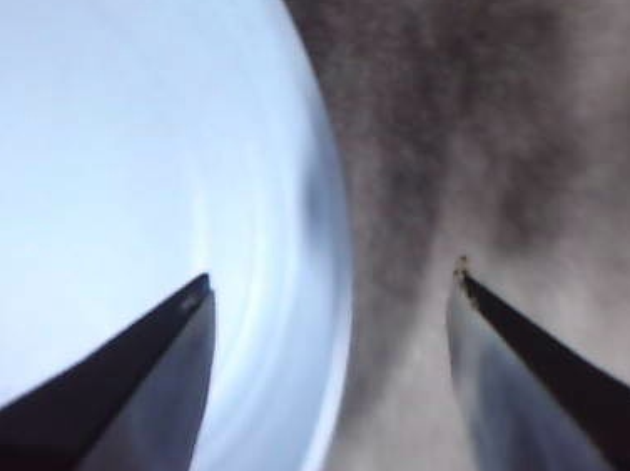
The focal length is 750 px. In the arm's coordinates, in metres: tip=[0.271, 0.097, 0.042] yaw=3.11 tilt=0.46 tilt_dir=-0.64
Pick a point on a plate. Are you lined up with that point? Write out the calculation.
Plate: at (57, 116)
Spot straight below the gripper: (399, 275)
Gap right in the image ~ -0.080 m
Gap up in the image ~ 0.030 m
Image right, in the arm's axes = (cos(yaw), sin(yaw)) = (cos(3.11), sin(3.11)) = (-1.000, 0.032)
Image up, in the arm's axes = (-sin(yaw), cos(yaw)) = (-0.032, -1.000)
Move = gap right * image right + gap up * image up = -0.080 * (-1.000, 0.032) + 0.030 * (-0.032, -1.000) = (0.079, -0.033) m
Goal = tip + move = (0.271, 0.097) + (0.079, -0.033) = (0.350, 0.064) m
Distance to move = sqrt(0.079**2 + (-0.033)**2) = 0.086 m
Lined up (within 0.02 m)? 0.086 >= 0.02, so no
